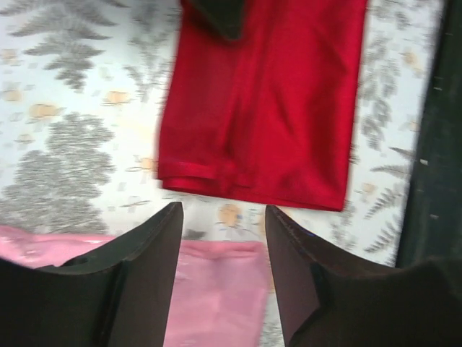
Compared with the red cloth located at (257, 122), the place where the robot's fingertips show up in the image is lower.
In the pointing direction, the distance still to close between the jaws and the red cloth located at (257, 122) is 10 cm.
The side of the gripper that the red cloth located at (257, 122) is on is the right.
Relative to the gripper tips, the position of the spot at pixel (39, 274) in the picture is lower.
